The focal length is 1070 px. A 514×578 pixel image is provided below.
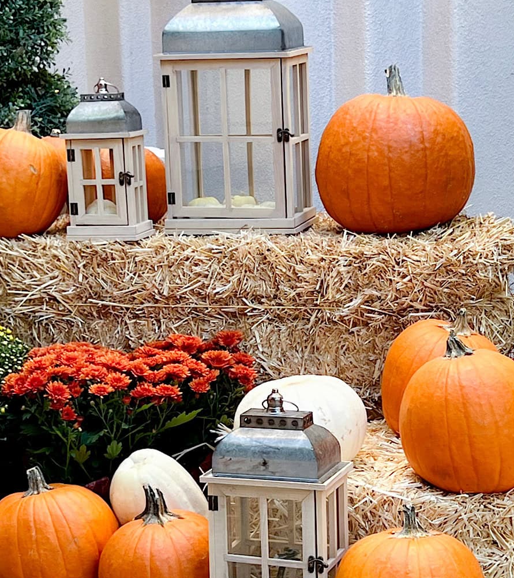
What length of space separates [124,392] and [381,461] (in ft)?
2.09

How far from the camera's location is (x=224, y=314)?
2907 mm

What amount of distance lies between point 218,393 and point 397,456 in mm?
487

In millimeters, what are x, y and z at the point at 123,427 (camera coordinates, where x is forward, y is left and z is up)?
(2546, 317, -330)

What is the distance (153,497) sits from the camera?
2247mm

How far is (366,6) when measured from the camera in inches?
160

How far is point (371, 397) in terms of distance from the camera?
9.49 feet

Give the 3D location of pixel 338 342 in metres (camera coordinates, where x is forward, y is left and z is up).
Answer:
(2.86, -0.22, -0.14)

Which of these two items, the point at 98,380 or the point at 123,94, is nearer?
the point at 98,380

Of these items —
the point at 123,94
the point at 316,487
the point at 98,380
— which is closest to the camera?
the point at 316,487

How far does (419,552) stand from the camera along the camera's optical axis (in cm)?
202

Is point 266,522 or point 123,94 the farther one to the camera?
point 123,94

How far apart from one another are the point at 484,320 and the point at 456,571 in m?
0.97

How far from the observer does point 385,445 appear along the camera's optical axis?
103 inches

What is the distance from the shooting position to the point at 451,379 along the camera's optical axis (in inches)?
87.6

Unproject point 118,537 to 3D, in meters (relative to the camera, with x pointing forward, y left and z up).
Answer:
(2.25, 0.29, -0.52)

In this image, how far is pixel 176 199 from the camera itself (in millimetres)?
3058

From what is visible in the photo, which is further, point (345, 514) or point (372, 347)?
point (372, 347)

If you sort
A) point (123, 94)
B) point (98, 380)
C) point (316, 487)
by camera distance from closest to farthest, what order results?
point (316, 487)
point (98, 380)
point (123, 94)

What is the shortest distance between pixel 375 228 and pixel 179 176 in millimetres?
580

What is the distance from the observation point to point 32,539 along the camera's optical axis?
2.28 metres

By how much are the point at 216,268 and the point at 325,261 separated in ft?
0.97

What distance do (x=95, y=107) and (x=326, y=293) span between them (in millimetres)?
829
